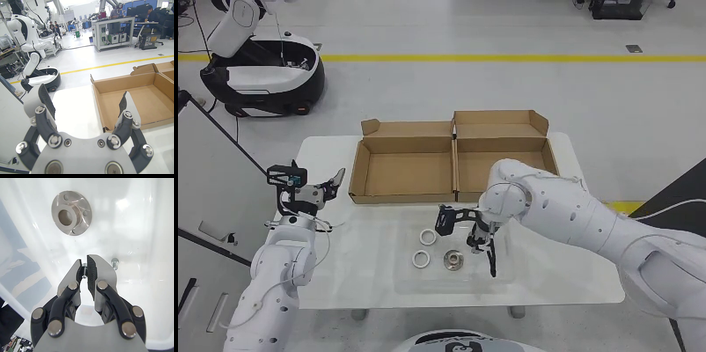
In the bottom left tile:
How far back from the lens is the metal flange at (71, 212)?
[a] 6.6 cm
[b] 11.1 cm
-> b
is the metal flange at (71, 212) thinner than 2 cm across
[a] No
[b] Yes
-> a
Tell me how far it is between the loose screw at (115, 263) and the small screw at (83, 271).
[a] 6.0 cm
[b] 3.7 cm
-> a
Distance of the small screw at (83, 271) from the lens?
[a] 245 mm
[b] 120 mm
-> b
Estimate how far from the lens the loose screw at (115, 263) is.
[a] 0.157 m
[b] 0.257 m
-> a
